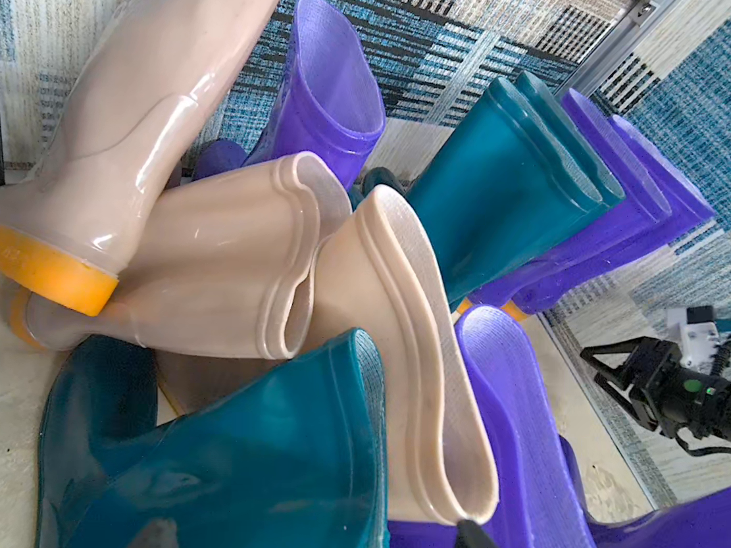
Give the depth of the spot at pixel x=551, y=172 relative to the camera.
about 449 mm
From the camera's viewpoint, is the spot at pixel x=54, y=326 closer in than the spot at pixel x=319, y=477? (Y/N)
N
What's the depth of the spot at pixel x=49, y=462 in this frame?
about 284 mm
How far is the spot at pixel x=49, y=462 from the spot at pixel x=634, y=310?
about 811 mm
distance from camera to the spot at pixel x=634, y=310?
about 764 mm
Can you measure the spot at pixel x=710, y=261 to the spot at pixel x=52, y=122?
about 861 mm
